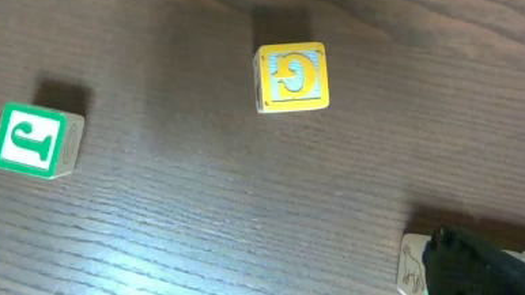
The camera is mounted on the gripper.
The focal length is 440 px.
Relative to the camera, the yellow-faced cube sits at a depth of 7.9 in.
The breadth of the yellow-faced cube is about 1.3 in.
From the viewpoint of this photo, the green-faced block located at (36, 147) is 7.9 in away.
